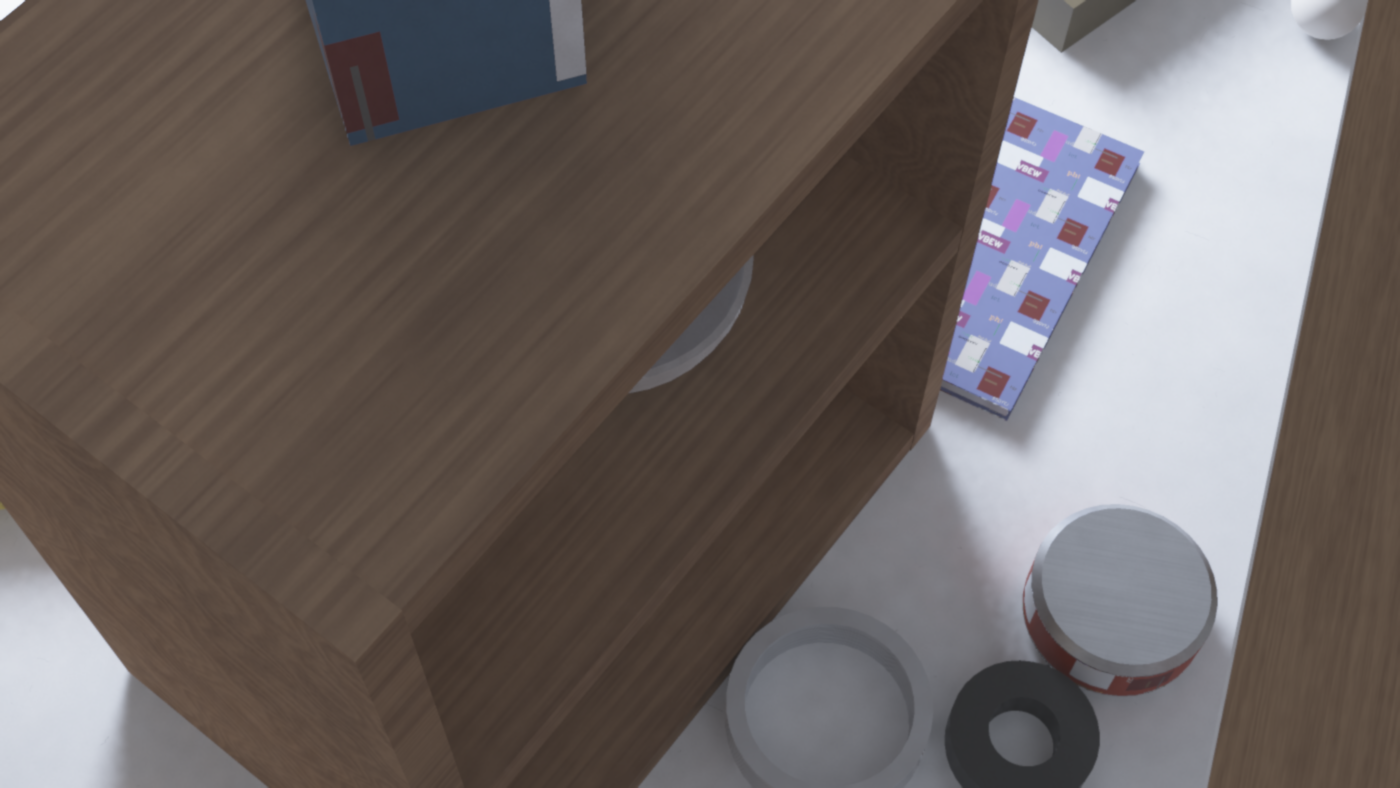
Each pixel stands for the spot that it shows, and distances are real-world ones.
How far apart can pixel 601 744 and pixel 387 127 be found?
37.5 cm

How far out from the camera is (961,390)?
3.059 feet

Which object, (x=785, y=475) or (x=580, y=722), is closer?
(x=580, y=722)

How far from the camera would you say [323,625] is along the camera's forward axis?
47.3 centimetres

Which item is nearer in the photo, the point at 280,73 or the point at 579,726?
the point at 280,73

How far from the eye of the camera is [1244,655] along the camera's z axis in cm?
167.7

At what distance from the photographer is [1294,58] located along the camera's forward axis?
104.1cm

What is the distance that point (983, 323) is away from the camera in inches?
37.16

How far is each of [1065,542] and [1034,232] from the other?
0.615 ft

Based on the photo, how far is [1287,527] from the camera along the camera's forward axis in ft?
5.70

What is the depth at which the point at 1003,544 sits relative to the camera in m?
0.90

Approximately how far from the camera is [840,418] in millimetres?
911

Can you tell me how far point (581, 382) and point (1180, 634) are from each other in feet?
1.41

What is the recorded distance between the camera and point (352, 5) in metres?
0.49

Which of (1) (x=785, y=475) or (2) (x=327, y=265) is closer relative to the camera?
(2) (x=327, y=265)

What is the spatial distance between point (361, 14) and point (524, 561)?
9.59 inches

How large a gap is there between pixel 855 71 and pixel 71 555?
340mm

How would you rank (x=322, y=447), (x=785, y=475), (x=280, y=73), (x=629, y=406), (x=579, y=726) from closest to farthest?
(x=322, y=447) → (x=280, y=73) → (x=629, y=406) → (x=579, y=726) → (x=785, y=475)

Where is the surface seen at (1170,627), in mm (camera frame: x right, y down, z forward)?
(212, 105, 842)

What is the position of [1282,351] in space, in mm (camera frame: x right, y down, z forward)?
(296, -22, 951)

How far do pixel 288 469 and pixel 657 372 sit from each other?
0.654 feet

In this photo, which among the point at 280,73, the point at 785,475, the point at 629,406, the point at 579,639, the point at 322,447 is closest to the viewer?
the point at 322,447

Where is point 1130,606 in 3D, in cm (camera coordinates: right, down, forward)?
(19.5, 9.6, 84.6)
